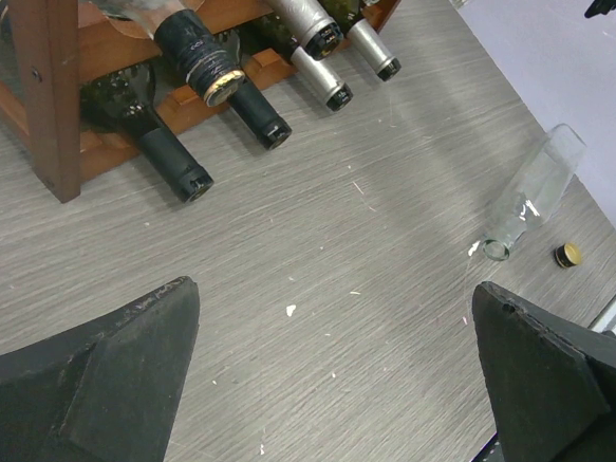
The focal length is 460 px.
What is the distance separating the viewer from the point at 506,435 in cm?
11.4

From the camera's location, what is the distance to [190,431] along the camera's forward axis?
0.311 meters

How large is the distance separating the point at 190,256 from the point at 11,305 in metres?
0.119

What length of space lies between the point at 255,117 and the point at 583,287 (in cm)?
44.6

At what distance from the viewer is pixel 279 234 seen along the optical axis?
404 mm

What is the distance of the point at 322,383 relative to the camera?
36.1cm

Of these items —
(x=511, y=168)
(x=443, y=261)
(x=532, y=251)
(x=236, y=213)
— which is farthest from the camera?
(x=511, y=168)

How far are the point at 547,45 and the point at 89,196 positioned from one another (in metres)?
0.636

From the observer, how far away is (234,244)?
1.257ft

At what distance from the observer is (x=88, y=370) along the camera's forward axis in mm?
88

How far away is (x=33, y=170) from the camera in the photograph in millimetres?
340

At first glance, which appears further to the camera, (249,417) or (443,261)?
(443,261)

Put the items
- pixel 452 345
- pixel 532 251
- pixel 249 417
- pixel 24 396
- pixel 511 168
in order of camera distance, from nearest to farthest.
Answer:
pixel 24 396
pixel 249 417
pixel 452 345
pixel 532 251
pixel 511 168

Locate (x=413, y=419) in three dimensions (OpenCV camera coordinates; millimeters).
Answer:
(90, 159, 377)

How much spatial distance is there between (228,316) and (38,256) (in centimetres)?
13.6

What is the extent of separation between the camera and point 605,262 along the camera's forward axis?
583 mm

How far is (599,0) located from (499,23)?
0.381 metres

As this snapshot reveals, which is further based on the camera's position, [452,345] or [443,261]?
[443,261]

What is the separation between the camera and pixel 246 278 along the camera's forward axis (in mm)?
375

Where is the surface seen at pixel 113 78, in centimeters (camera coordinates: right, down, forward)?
(-13.8, -10.9, 33.7)

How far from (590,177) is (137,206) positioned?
62.1cm

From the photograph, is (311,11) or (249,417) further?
(249,417)

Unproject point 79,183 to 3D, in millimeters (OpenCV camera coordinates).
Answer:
(-163, -34, 340)
